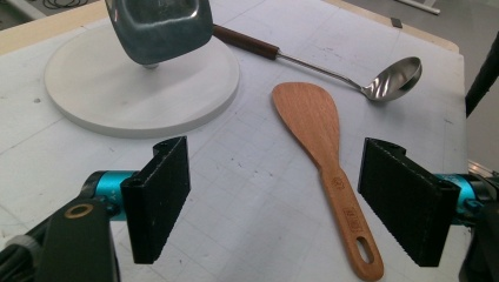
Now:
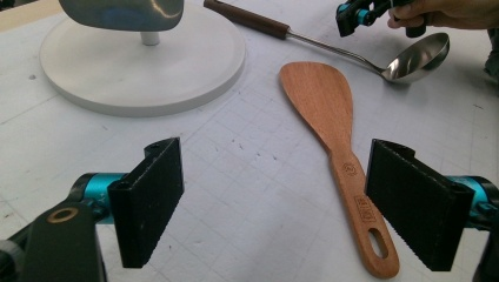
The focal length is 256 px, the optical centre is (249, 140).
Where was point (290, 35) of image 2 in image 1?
[280, 56]
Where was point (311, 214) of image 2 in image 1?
[305, 226]
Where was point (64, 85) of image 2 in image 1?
[70, 108]
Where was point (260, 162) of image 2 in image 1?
[258, 179]
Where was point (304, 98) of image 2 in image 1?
[295, 117]
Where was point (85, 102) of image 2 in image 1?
[91, 125]
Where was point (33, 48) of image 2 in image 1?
[35, 71]
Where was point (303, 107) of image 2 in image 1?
[294, 126]
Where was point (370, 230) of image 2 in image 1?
[357, 239]
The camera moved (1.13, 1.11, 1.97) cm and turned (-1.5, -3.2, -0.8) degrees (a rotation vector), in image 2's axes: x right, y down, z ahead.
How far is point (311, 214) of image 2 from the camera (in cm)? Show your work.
Match in image 1: (305, 226)
Lens distortion: small
With the camera's turn undone = (305, 226) rotated by (1.5, 3.2, 0.8) degrees = (318, 221)
Disparity in x = 318 − 311 = 7 px, too small to triangulate
Estimated depth ≈ 18.9 cm
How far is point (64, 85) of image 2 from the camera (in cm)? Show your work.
Match in image 1: (70, 108)
Lens distortion: small
With the camera's turn undone = (70, 108) rotated by (1.5, 3.2, 0.8) degrees = (90, 100)
Disparity in x = 90 − 64 = 26 px
Pixels from centre = 90 − 249 = -159 px
Depth = (focal length × move right − pixels from centre × move ahead) ÷ disparity = (256 × 1.13 − (-159) × 1.97) ÷ 26 = (289.28 − (-313.23)) ÷ 26 = 602.51 ÷ 26 = 23.2 cm
